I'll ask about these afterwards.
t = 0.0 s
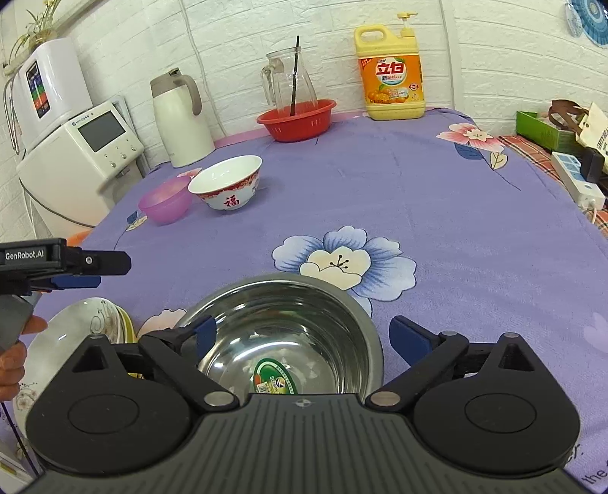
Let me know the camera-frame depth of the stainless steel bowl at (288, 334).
about 16.0 cm

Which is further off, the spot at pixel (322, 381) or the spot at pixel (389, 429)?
the spot at pixel (322, 381)

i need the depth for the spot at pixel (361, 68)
about 53.5 cm

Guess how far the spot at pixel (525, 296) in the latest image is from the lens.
about 17.6 cm

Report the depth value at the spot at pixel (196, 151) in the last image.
about 65.9 cm

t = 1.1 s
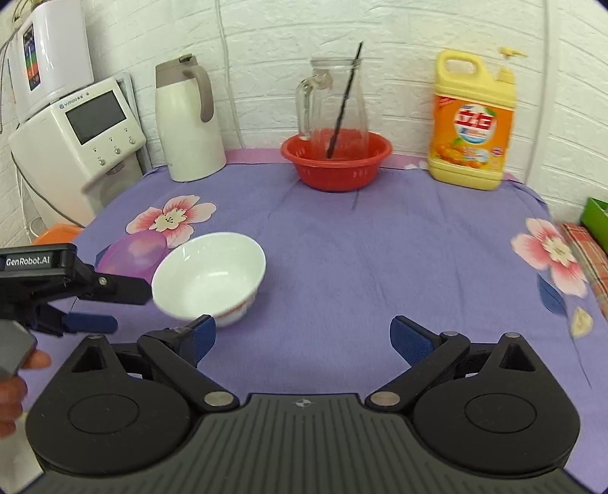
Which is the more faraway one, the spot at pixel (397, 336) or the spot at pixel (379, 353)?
the spot at pixel (379, 353)

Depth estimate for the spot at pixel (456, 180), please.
about 42.8 cm

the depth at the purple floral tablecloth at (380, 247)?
about 32.9 cm

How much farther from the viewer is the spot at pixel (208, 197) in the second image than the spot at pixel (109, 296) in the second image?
about 31.6 cm

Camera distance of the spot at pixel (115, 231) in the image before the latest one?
about 45.5 cm

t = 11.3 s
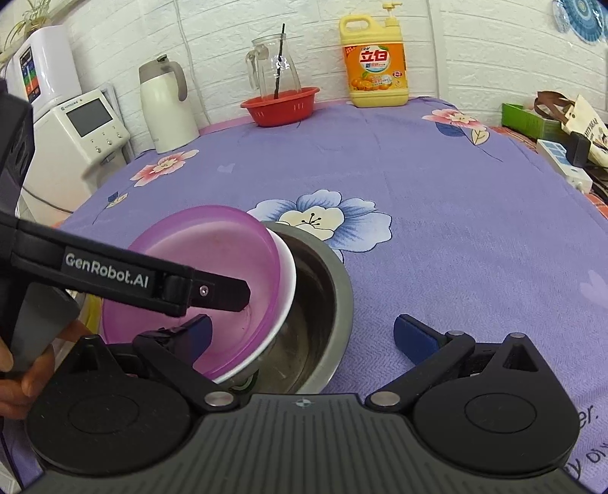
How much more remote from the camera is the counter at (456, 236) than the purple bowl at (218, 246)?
about 4.5 cm

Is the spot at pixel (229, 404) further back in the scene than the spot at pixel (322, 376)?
no

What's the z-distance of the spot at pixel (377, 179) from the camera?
about 29.0 cm

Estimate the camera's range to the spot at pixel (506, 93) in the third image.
about 59.4 cm

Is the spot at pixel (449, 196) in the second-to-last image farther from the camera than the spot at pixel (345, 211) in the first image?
yes

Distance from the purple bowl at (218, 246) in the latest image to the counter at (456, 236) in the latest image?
about 17.2 cm

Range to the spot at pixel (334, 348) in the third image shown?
about 10.7 cm

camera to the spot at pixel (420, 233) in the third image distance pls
about 20.9 cm

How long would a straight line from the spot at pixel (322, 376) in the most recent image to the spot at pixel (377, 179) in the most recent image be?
about 24.0 cm

